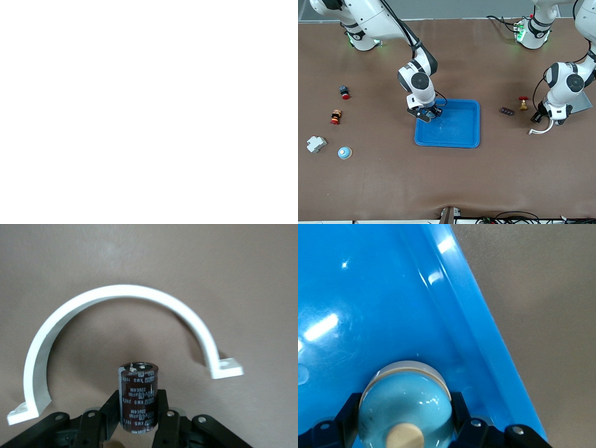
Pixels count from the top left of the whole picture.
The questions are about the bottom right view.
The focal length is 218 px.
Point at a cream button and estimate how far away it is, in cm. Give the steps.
Position in the image: (405, 441)
Edges: (386, 439), (423, 439)
Size in pixels = 423 - 386 = 37 px
True size ~ 2.0 cm
Distance = focal length * true size / size in pixels = 218 * 2.0 / 37 = 11.8 cm
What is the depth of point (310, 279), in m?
0.15
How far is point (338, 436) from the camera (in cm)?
10.2
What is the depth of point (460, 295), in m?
0.12
